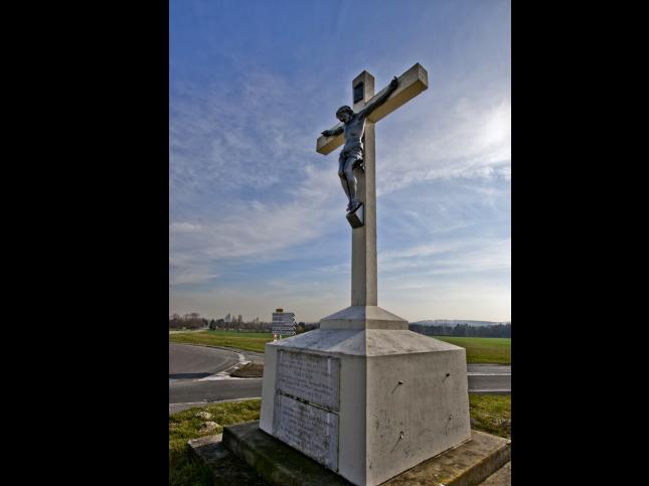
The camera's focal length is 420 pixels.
| depth at the engraved inscription plaque @ x=307, y=430 | 14.4 ft |
